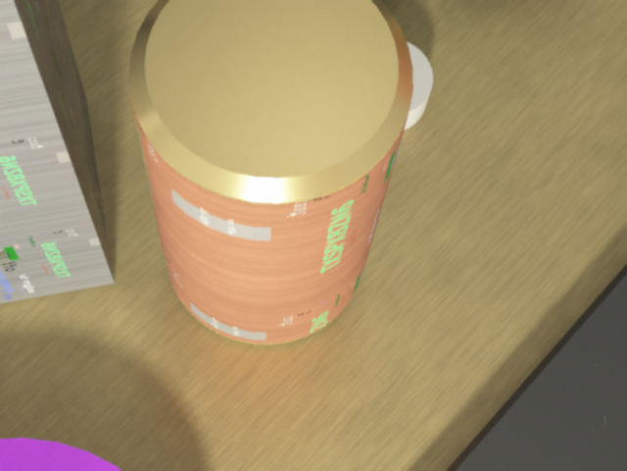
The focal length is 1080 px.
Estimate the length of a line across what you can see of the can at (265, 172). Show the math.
Physical size ≈ 6.0 cm
Opposite edges: (146, 172), (391, 172)
Size in the image = 391 - 146 = 245 px
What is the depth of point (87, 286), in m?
0.350
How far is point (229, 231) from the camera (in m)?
0.258
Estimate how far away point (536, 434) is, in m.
0.331
